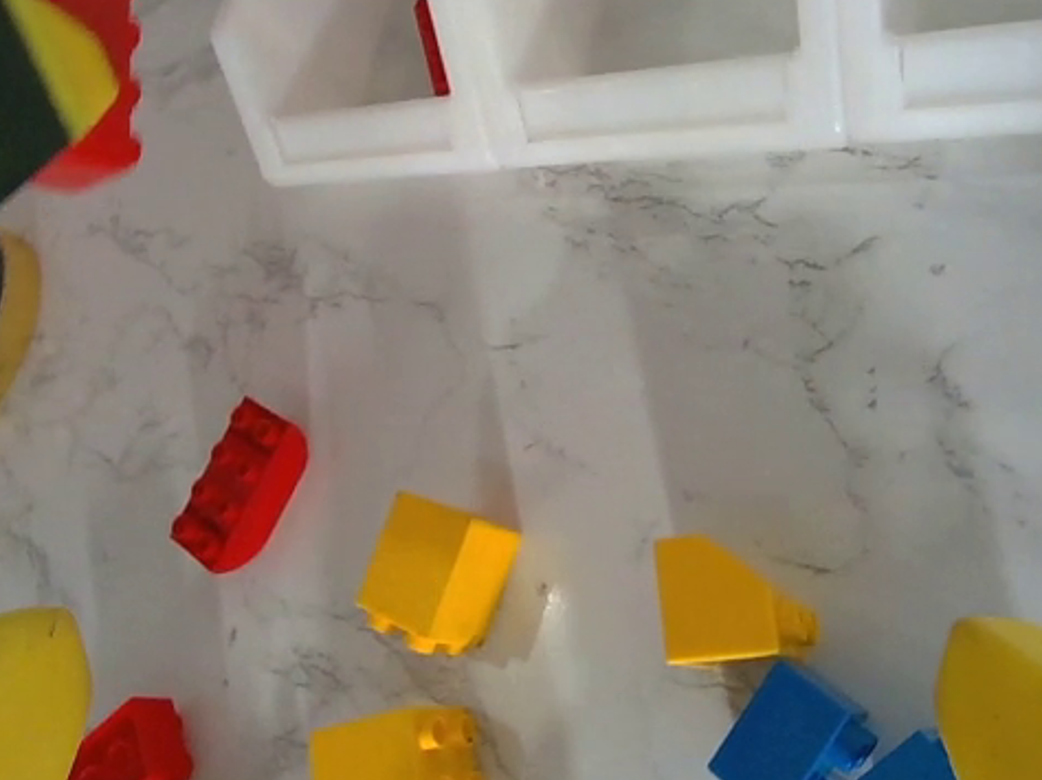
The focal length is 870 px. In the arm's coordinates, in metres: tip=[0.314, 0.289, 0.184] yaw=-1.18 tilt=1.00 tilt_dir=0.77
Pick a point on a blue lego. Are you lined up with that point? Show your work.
Blue lego: pixel (799, 734)
Where the gripper would land if it went straight down: (808, 715)
Gap right in the picture ≈ -0.003 m
Gap up in the picture ≈ -0.004 m
Picture right, in the arm's axes = (cos(yaw), sin(yaw)) = (cos(-1.18), sin(-1.18)) = (0.381, -0.925)
Picture up, in the arm's axes = (-sin(yaw), cos(yaw)) = (0.925, 0.381)
Move = gap right × picture right + gap up × picture up = -0.003 × (0.381, -0.925) + (-0.004) × (0.925, 0.381) = (-0.005, 0.001) m
New position = tip + move = (0.314, 0.289) + (-0.005, 0.001) = (0.309, 0.290) m
Distance to move = √((-0.005)² + 0.001²) = 0.005 m
Lined up (within 0.02 m)? 0.005 < 0.02, so yes
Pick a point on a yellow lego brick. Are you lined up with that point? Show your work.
Yellow lego brick: pixel (398, 770)
Where the gripper would land if it went straight down: (808, 715)
Gap right in the picture ≈ -0.116 m
Gap up in the picture ≈ -0.013 m
Picture right, in the arm's axes = (cos(yaw), sin(yaw)) = (cos(-1.18), sin(-1.18)) = (0.381, -0.925)
Picture up, in the arm's axes = (-sin(yaw), cos(yaw)) = (0.925, 0.381)
Move = gap right × picture right + gap up × picture up = -0.116 × (0.381, -0.925) + (-0.013) × (0.925, 0.381) = (-0.056, 0.102) m
New position = tip + move = (0.314, 0.289) + (-0.056, 0.102) = (0.258, 0.391) m
Distance to move = √((-0.056)² + 0.102²) = 0.116 m
Lined up (within 0.02 m)? 0.116 ≥ 0.02, so no
